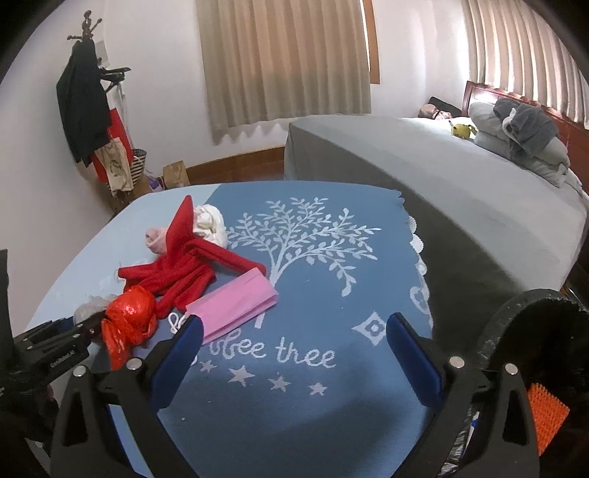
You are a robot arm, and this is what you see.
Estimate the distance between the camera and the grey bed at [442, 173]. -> 20.8 inches
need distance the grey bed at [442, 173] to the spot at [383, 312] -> 22.3 inches
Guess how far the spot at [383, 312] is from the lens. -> 7.1 inches
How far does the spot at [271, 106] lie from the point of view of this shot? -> 67.4 inches
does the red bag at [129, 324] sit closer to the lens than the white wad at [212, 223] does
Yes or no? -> Yes
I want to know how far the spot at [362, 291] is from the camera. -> 7.9 inches
